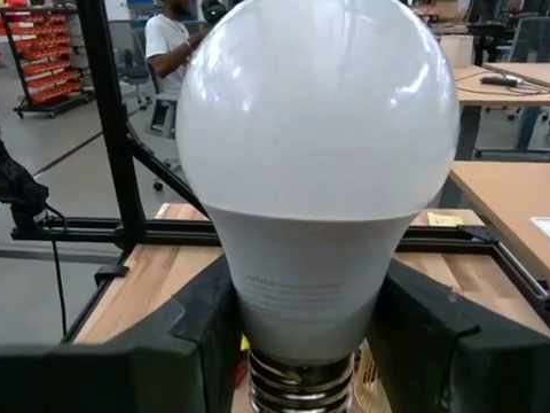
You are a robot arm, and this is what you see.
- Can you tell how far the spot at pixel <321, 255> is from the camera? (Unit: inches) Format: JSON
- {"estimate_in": 2.7}
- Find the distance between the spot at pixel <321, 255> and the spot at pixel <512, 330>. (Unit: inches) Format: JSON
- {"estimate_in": 1.3}
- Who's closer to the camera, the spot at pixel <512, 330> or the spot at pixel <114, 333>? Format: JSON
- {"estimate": "spot at pixel <512, 330>"}
